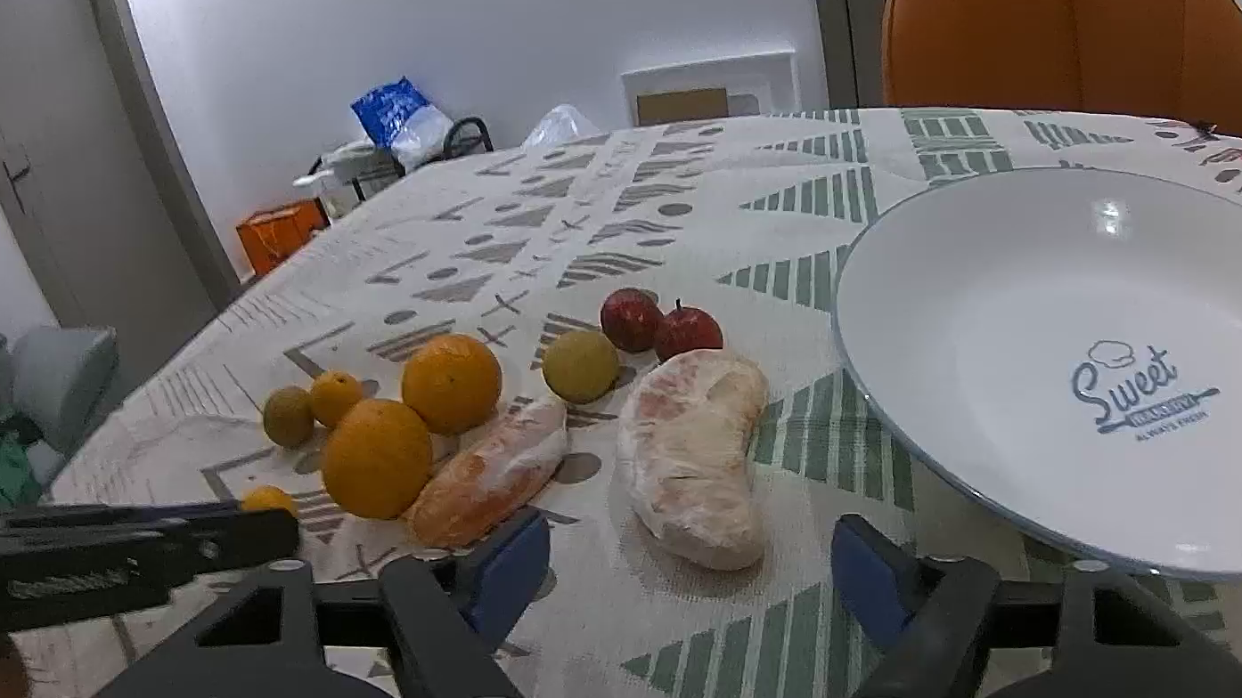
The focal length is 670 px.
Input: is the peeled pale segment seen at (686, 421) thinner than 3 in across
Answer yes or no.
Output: yes
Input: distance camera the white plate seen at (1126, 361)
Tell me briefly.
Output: Estimated at 7.8 in.
